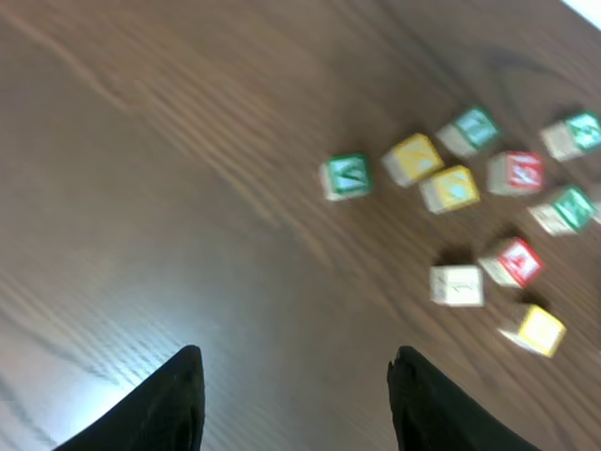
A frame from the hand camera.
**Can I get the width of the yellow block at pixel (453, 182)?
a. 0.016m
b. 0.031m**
b

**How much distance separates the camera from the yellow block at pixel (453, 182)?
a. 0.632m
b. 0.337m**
b

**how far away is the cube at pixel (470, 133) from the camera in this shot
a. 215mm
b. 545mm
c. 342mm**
c

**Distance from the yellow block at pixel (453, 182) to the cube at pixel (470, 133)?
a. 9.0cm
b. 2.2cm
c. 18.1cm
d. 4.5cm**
d

